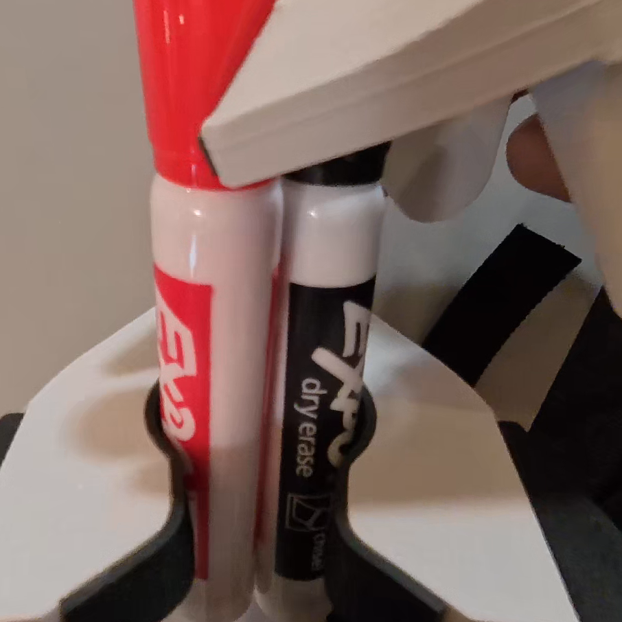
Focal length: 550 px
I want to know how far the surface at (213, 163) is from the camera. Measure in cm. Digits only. 5.6
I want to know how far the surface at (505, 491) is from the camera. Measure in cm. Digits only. 8.0
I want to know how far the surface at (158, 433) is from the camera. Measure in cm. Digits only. 9.5
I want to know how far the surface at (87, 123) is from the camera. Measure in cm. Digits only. 17.1
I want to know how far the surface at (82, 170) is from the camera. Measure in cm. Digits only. 16.9
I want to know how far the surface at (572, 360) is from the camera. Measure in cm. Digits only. 26.2
